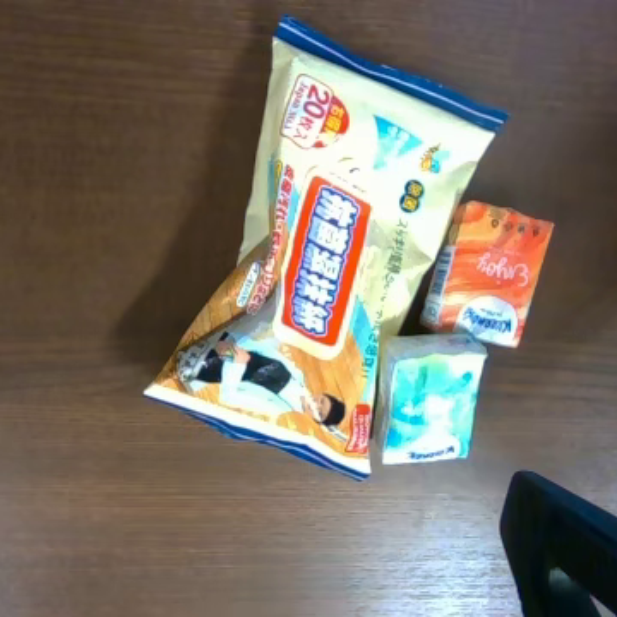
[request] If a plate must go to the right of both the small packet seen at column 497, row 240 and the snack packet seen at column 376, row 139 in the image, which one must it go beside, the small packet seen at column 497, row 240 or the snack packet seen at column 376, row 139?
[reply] The small packet.
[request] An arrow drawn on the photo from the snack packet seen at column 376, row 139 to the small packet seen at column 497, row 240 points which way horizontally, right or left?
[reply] Right.
